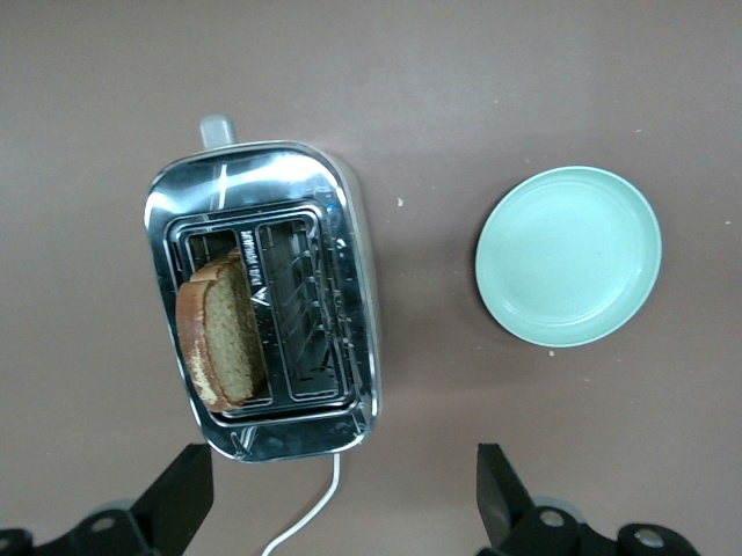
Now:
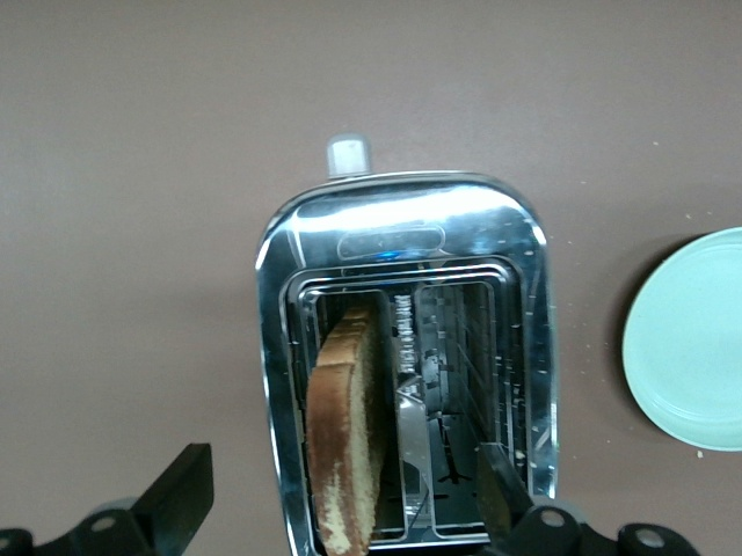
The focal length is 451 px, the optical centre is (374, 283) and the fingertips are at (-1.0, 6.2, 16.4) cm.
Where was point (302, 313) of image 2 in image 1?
[181, 248]
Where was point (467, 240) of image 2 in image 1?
[284, 189]
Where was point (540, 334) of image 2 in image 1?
[344, 252]
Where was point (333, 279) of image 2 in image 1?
[200, 223]
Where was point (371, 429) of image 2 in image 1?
[243, 330]
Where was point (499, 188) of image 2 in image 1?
[303, 152]
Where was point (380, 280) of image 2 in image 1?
[233, 222]
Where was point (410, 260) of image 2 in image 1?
[248, 206]
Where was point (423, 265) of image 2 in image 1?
[260, 209]
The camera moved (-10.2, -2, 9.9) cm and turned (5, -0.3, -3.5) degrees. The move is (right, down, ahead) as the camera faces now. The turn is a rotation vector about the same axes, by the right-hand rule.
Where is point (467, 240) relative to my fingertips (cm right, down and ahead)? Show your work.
Same point in image 1: (284, 189)
Lens distortion: small
Corrected for the turn = (284, 189) rotated by (-5, 0.3, 3.5) degrees = (292, 224)
Shift in x = 292 - 467 = -175 px
Pixels from centre = 292 - 374 = -82 px
Depth = (focal length × move right - pixels from centre × move ahead) / shift = (451 × (-10.2) - (-82) × 9.9) / (-175) = (-4600.2 - (-811.8)) / (-175) = -3788.4 / (-175) = 21.6 cm
Right of the camera = (x - centre x) × depth / focal length = (467 - 374) × 21.6 / 451 = 4.5 cm
Down from the camera = (y - centre y) × depth / focal length = (240 - 283) × 21.6 / 451 = -2.1 cm
From the fingertips = (right, down, depth) - fingertips = (4.5, -2.1, 21.6) - (-1.0, 6.2, 16.4) = (5.5, -8.3, 5.2) cm
Between the fingers? no
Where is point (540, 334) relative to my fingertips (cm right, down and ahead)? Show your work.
Same point in image 1: (344, 252)
Lens distortion: small
Corrected for the turn = (344, 252) rotated by (-5, 0.3, 3.5) degrees = (347, 290)
Shift in x = 347 - 540 = -193 px
Pixels from centre = 347 - 374 = -27 px
Depth = (focal length × move right - pixels from centre × move ahead) / shift = (451 × (-10.2) - (-27) × 9.9) / (-193) = (-4600.2 - (-267.3)) / (-193) = -4332.9 / (-193) = 22.5 cm
Right of the camera = (x - centre x) × depth / focal length = (540 - 374) × 22.5 / 451 = 8.3 cm
Down from the camera = (y - centre y) × depth / focal length = (334 - 283) × 22.5 / 451 = 2.5 cm
From the fingertips = (right, down, depth) - fingertips = (8.3, 2.5, 22.5) - (-1.0, 6.2, 16.4) = (9.3, -3.7, 6.1) cm
Between the fingers? no
